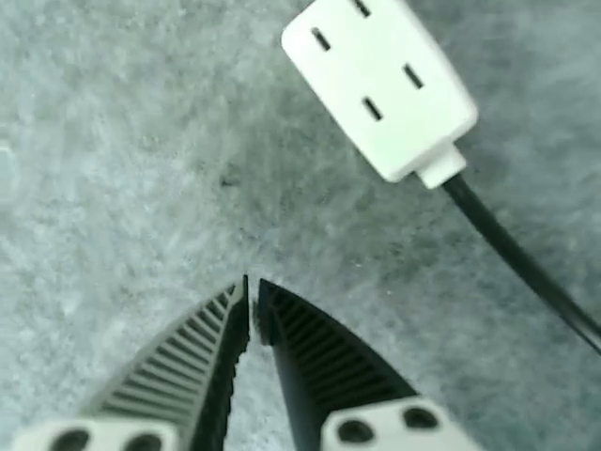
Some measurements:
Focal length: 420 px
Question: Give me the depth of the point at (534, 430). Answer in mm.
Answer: 132 mm

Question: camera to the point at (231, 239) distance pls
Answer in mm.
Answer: 141 mm

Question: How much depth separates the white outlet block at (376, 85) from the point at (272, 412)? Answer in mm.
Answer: 42 mm

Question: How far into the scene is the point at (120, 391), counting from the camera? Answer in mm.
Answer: 82 mm

